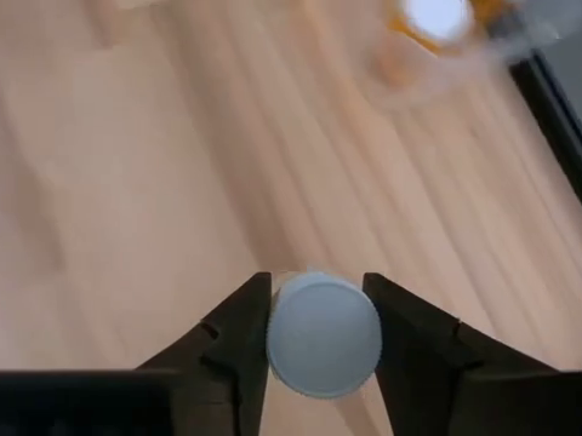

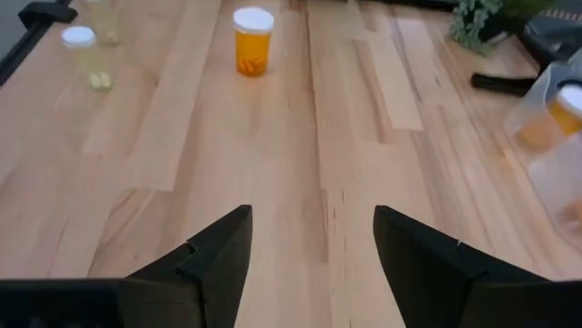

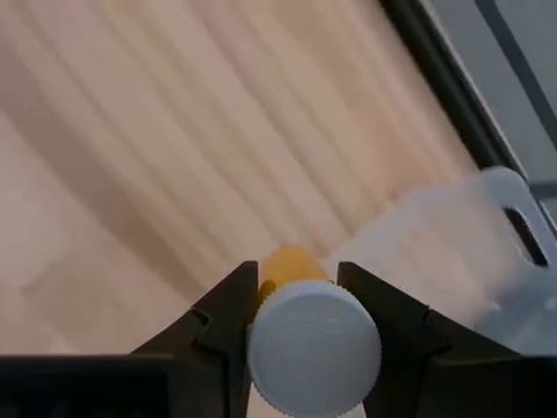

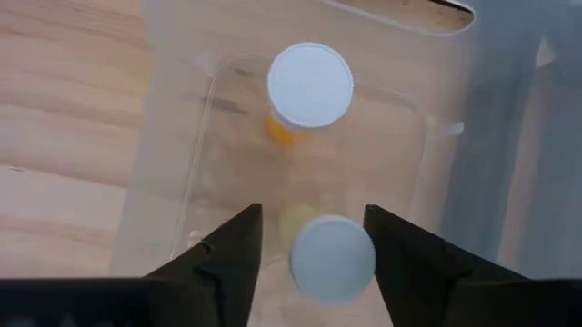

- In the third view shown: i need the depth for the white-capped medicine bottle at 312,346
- The scene depth at the white-capped medicine bottle at 312,346 is 7.3 cm.
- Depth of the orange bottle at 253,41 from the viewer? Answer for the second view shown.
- The orange bottle at 253,41 sits 32.7 cm from the camera.
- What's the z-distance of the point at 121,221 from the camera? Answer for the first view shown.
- The z-distance from the camera to the point at 121,221 is 25.6 cm.
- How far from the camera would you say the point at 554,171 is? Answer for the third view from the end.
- The depth of the point at 554,171 is 32.7 cm.
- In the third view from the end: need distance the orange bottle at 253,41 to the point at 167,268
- The Euclidean distance from the orange bottle at 253,41 to the point at 167,268 measures 31.1 cm.
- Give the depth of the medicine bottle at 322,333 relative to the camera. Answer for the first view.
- From the lens, the medicine bottle at 322,333 is about 8.5 cm away.
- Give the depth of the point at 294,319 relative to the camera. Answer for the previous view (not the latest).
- Looking through the camera, the point at 294,319 is about 7.3 cm away.
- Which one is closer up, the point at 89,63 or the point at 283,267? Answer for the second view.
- Of the point at 89,63 and the point at 283,267, the one in front from the camera's view is the point at 283,267.
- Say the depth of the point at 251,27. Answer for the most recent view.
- The photo places the point at 251,27 at a depth of 15.4 cm.
